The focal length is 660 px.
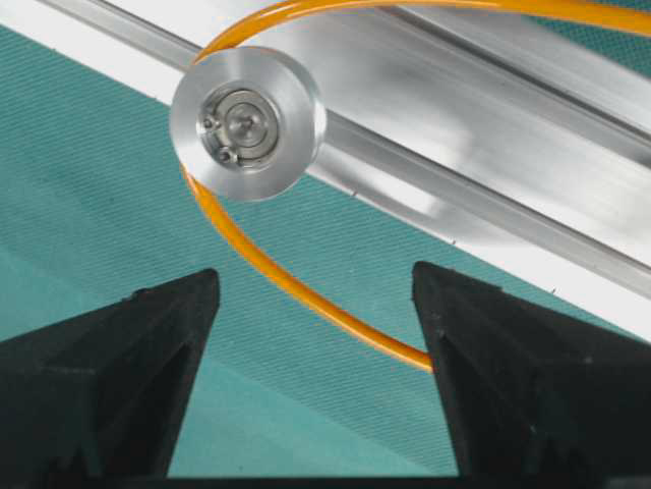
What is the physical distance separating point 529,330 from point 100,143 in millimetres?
160

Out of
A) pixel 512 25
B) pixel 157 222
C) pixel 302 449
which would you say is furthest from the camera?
pixel 302 449

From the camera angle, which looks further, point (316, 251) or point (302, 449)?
point (302, 449)

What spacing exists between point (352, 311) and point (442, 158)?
7.5 centimetres

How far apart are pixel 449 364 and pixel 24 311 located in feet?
0.55

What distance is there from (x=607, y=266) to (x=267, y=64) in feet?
0.35

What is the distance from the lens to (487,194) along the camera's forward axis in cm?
17.5

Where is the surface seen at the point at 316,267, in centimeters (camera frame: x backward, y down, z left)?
(-22.0, 0.4, 0.1)

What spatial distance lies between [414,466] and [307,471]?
4.1cm

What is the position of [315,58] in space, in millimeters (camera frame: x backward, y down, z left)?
(-165, -49, 1)

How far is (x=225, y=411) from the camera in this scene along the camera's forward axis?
0.25 m

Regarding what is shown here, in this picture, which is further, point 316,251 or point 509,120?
point 316,251

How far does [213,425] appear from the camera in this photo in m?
0.25

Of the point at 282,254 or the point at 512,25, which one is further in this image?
the point at 282,254

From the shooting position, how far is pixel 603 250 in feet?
0.58

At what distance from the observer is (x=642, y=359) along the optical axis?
0.270ft

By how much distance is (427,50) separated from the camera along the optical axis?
16.2cm

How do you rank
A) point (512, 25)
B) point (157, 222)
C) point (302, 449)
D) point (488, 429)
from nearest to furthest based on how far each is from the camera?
point (488, 429)
point (512, 25)
point (157, 222)
point (302, 449)

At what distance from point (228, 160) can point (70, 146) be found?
0.302 ft

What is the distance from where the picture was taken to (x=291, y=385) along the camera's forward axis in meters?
0.24

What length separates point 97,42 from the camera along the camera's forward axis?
0.17 metres

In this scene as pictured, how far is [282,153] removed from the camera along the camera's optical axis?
0.14 meters

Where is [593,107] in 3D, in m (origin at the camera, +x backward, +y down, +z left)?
(-0.159, -0.035, -0.066)
